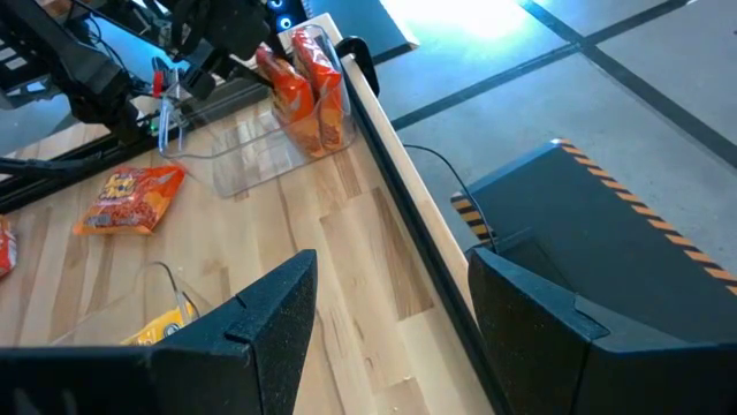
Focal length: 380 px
In which direction and by how much should the end effector translate sideways to align with the yellow Maruchan packet at (167, 323)? Round it. Left 23cm
how far do I still have to push forward to be even with the red Maruchan packet at (313, 63)
Round it. Roughly 42cm
Should the end effector go left or right so it's aligned with the red Maruchan packet at (313, 63)? Left
what's the forward distance to the yellow Maruchan packet at (167, 323) from the fingertips along the approach axis
Round it. Roughly 24cm
